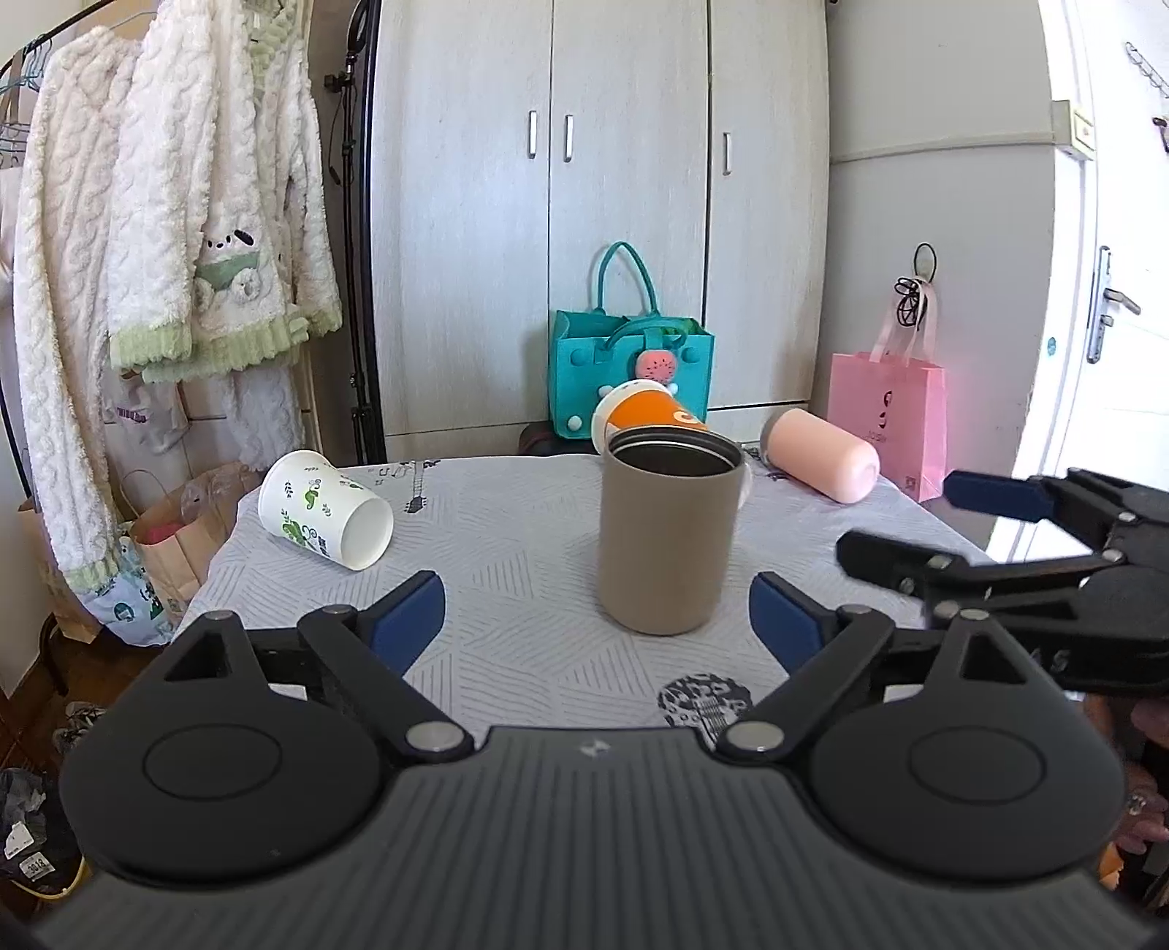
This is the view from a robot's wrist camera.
The distance from the camera to the tan cup at pixel column 671, row 483 is 25.9 centimetres.
The distance from the camera to the teal bag at pixel column 594, row 351 is 92.0 centimetres.
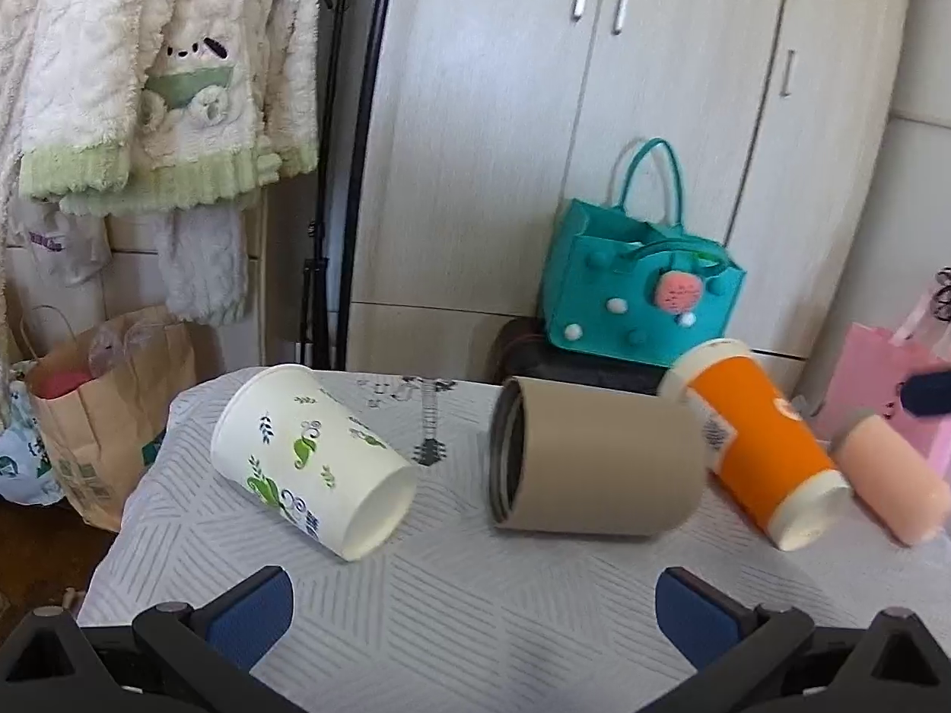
The distance from the camera to the teal handbag at pixel column 632, row 291 is 79.9 centimetres.
The distance from the camera to the orange cup at pixel column 767, row 459 is 30.9 centimetres.
